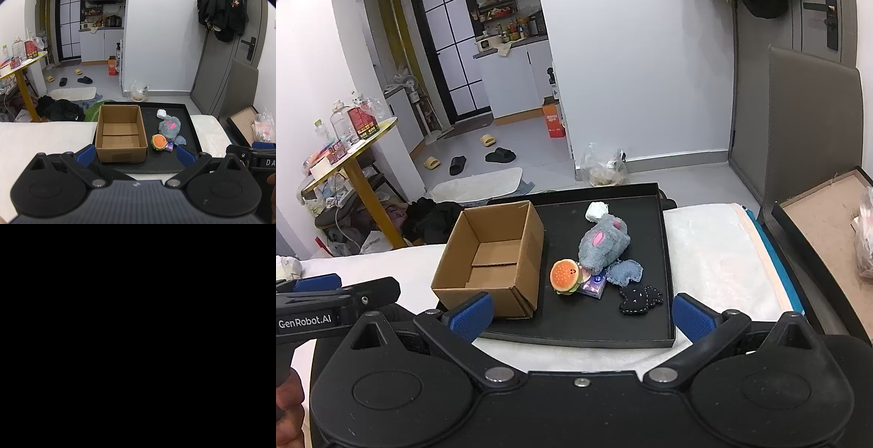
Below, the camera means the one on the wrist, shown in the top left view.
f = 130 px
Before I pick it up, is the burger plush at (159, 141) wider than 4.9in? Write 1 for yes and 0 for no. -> 0
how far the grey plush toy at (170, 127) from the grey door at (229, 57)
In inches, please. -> Best guess: 38.2in.
